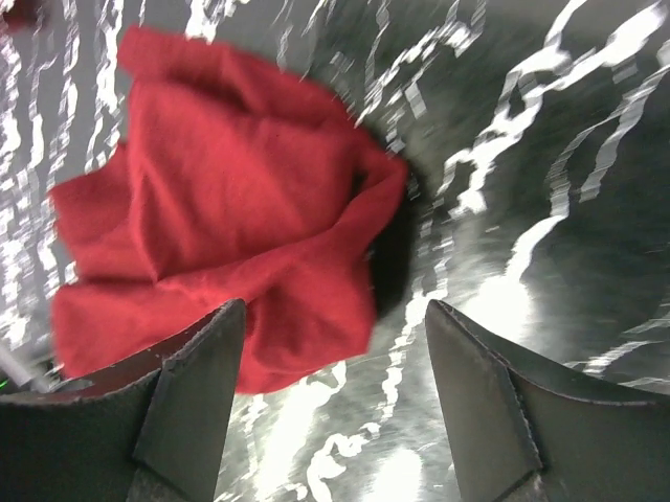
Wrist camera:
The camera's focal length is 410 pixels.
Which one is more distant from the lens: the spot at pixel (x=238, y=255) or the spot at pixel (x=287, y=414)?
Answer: The spot at pixel (x=287, y=414)
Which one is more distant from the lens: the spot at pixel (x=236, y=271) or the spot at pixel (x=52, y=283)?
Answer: The spot at pixel (x=52, y=283)
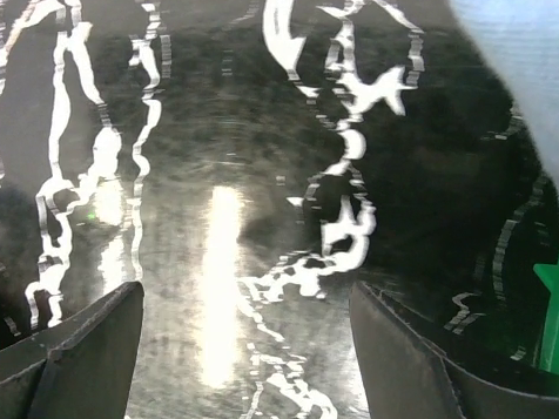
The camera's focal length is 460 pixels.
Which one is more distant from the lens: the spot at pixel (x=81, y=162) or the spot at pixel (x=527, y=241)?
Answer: The spot at pixel (x=81, y=162)
